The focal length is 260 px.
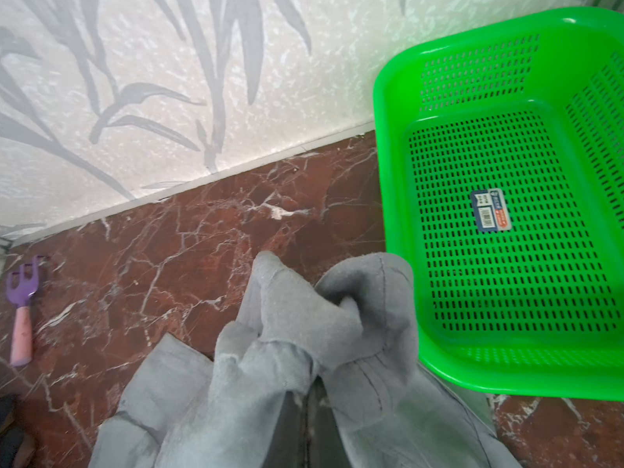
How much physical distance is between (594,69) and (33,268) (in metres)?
0.94

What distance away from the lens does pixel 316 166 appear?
0.45m

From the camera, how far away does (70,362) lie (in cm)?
42.8

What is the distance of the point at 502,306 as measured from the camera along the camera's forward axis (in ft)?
0.99

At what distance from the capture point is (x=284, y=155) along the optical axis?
476 mm

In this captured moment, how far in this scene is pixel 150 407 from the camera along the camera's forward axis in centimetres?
36.1

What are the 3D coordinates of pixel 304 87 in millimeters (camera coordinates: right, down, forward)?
(-13, -212, 410)

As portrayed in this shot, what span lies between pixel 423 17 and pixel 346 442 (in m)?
0.48

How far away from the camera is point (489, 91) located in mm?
383

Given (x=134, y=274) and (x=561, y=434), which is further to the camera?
(x=134, y=274)

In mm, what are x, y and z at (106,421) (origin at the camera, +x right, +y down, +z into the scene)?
(-296, 253, 367)

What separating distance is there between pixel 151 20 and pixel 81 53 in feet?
0.34

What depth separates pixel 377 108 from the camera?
1.094 ft

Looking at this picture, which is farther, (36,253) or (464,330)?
(36,253)

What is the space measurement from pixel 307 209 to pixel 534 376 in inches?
12.23

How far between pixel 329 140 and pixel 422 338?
1.101 feet

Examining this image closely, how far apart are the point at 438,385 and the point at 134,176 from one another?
1.960 feet

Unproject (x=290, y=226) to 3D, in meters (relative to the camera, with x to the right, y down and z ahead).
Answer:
(-0.036, -0.011, 0.417)

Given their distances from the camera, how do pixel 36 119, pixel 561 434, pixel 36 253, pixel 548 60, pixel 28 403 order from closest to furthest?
pixel 561 434 < pixel 548 60 < pixel 36 119 < pixel 28 403 < pixel 36 253

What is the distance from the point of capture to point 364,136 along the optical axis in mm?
445

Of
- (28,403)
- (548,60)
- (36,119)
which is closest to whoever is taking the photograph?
(548,60)

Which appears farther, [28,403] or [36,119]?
[28,403]

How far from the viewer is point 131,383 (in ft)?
1.25
